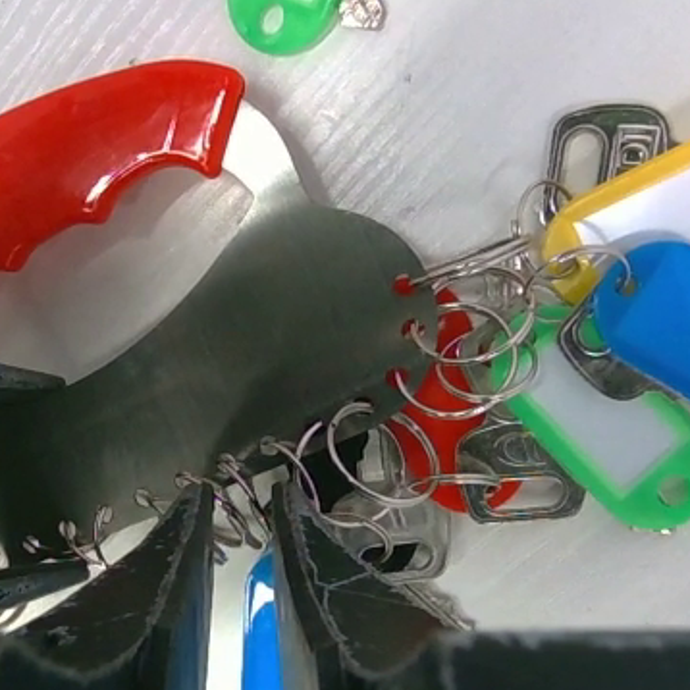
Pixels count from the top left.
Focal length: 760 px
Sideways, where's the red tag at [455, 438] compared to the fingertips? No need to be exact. 4 cm right.
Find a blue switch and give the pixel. Not in the image.
